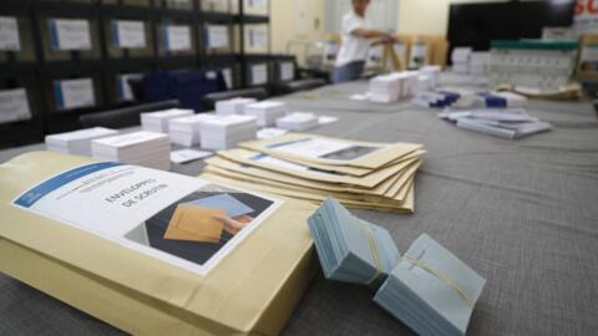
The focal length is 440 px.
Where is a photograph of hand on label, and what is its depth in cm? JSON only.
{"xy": [203, 222], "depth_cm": 46.9}
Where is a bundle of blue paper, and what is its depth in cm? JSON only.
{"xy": [351, 245], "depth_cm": 42.9}
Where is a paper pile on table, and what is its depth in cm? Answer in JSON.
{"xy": [323, 171], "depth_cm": 75.8}
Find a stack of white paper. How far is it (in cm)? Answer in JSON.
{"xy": [135, 149], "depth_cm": 77.3}
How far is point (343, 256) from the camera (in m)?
0.421
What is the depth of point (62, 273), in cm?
44.0
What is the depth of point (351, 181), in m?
0.703
